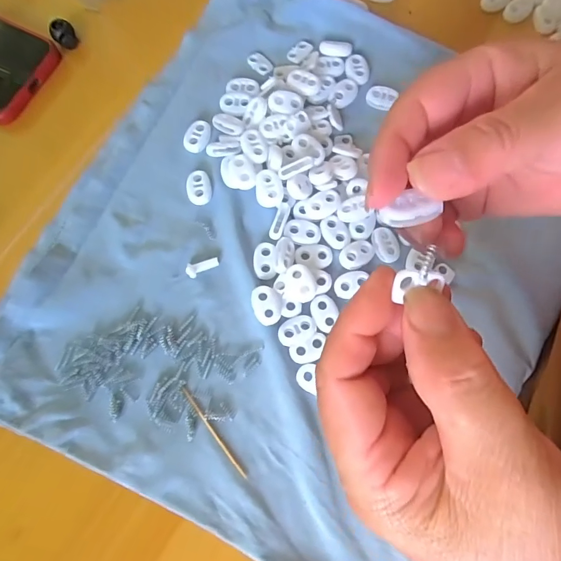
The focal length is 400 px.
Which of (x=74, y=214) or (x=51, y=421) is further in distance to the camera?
(x=74, y=214)

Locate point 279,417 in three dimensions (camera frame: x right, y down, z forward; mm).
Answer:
(-1, 76, 219)

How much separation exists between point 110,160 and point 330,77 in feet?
0.510

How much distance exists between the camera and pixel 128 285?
23.6 centimetres

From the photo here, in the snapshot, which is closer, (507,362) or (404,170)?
(404,170)

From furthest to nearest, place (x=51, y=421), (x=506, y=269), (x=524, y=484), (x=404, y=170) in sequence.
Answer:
(x=506, y=269) > (x=51, y=421) > (x=404, y=170) > (x=524, y=484)

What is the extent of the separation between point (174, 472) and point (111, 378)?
0.062 m

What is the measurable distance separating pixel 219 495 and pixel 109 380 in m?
0.087

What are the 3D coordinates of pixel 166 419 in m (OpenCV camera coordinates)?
(-0.062, 0.076, 0.217)

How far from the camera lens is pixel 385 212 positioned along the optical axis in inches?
5.60

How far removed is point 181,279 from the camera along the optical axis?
23.8 cm

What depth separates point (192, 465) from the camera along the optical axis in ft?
0.691

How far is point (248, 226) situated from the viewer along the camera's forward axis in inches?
9.59

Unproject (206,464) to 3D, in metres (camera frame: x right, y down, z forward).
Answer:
(-0.039, 0.098, 0.210)

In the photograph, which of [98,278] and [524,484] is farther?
[98,278]

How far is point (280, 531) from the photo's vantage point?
20.4 cm

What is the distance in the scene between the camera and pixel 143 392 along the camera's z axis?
22.2 cm

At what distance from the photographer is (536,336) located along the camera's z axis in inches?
9.01

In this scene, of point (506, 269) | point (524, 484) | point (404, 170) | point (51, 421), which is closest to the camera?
point (524, 484)

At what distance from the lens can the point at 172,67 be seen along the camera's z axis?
275 mm

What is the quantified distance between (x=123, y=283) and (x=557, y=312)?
0.254 meters

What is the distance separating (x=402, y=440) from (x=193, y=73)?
263mm

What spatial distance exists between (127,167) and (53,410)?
0.498 feet
